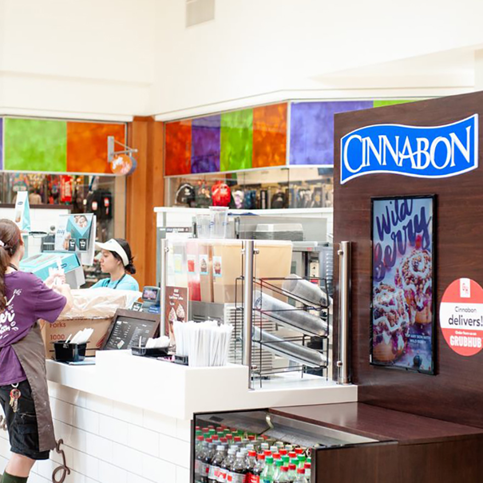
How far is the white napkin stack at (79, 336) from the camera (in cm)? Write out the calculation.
Opposite edges: (70, 343), (93, 329)
Real size ≈ 14.7 cm
Size in the image = √((93 − 70)² + (343 − 329)²) = 27 px
Focal length ≈ 890 px
Depth = focal length × real size / size in the image = 890 × 14.7 / 27 = 484.6 cm
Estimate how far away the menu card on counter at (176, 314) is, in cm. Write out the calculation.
Opposite edges: (173, 286), (173, 344)
Real size ≈ 27.0 cm
Size in the image = 344 − 286 = 58 px
Depth = focal length × real size / size in the image = 890 × 27.0 / 58 = 414.3 cm
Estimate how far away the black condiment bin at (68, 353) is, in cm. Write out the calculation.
Opposite edges: (54, 351), (85, 351)
Real size ≈ 16.9 cm
Size in the image = 85 − 54 = 31 px
Depth = focal length × real size / size in the image = 890 × 16.9 / 31 = 485.2 cm
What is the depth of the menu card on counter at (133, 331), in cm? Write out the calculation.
Opposite edges: (107, 329), (159, 329)
Real size ≈ 27.8 cm
Size in the image = 159 − 107 = 52 px
Depth = focal length × real size / size in the image = 890 × 27.8 / 52 = 475.8 cm
